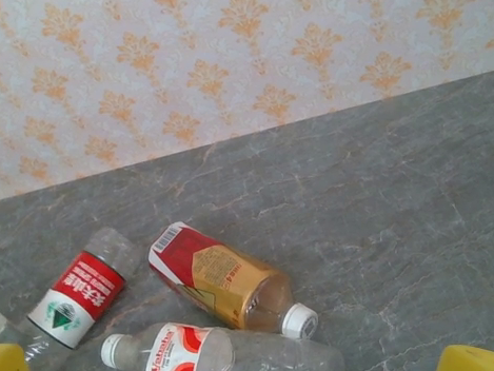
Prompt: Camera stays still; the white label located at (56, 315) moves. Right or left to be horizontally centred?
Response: right

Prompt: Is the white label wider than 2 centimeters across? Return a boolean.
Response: true

